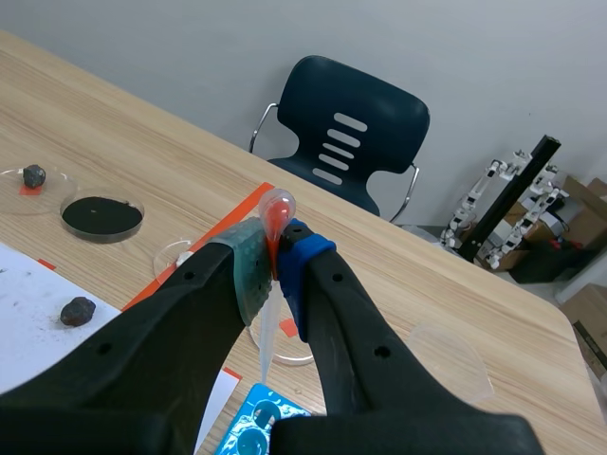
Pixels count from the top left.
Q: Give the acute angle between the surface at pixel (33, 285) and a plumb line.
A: 89°
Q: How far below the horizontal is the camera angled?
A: 36°
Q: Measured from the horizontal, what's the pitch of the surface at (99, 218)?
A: 4°
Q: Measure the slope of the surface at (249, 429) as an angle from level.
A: 6°
